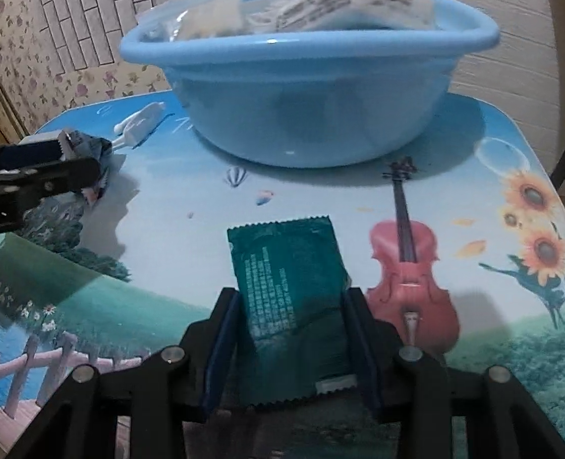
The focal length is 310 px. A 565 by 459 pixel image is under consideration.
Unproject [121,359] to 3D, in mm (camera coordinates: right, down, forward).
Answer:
(-75, 61, 121)

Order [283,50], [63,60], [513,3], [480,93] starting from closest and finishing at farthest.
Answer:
[283,50]
[513,3]
[480,93]
[63,60]

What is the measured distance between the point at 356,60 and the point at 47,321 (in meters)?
0.206

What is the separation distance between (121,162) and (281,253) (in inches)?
6.85

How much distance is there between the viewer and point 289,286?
0.122m

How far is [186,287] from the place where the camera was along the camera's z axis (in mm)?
145

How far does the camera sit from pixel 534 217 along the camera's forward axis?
5.70 inches

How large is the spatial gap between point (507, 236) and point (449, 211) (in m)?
0.039

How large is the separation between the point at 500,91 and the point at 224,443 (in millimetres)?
831

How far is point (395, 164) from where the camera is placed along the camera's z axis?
0.613ft

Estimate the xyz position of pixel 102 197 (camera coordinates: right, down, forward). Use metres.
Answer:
(-0.133, -0.022, 0.199)

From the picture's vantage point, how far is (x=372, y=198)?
17.0 centimetres

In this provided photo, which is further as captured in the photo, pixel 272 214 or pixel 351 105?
pixel 272 214

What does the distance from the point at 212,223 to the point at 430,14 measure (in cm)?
15.1

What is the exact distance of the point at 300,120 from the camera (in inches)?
5.57

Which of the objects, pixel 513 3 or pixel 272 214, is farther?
pixel 513 3

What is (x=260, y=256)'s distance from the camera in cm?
13.5

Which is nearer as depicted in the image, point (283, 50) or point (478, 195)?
point (283, 50)

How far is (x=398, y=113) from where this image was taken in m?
0.143

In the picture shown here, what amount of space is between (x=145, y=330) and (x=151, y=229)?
64mm

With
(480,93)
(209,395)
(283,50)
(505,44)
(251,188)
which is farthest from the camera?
(480,93)

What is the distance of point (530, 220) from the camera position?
5.67 inches

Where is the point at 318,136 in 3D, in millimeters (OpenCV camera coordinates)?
(18, -47, 151)
